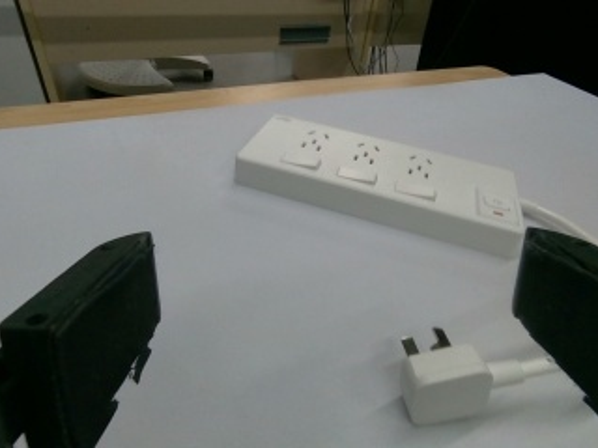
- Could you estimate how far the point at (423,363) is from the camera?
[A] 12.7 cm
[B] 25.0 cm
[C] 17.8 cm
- [C]
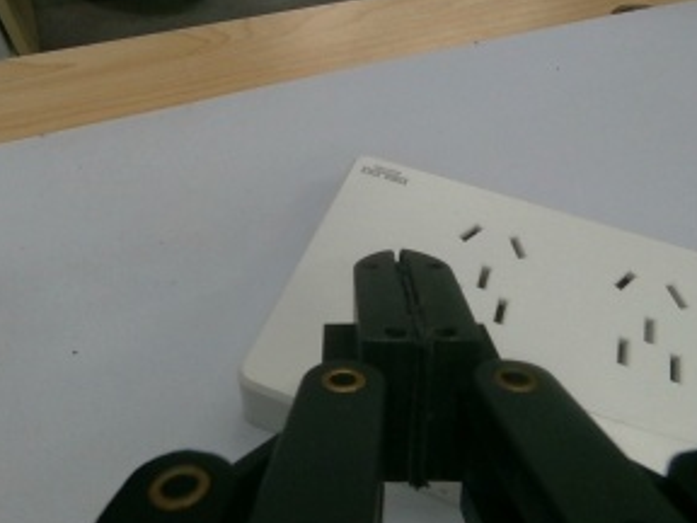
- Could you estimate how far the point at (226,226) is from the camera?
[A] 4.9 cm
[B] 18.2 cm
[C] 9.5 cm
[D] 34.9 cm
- [B]
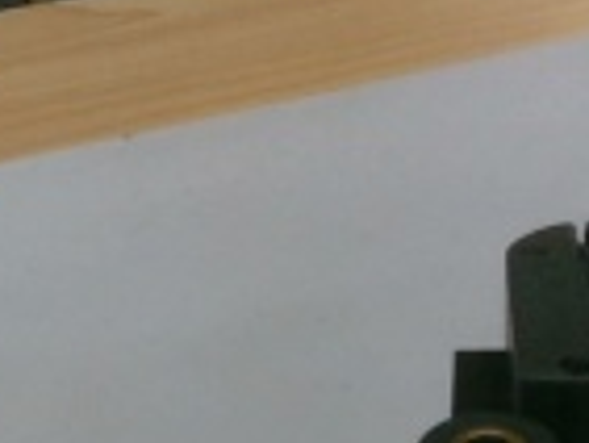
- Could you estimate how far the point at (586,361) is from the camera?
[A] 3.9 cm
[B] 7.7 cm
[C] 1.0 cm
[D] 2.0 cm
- [B]
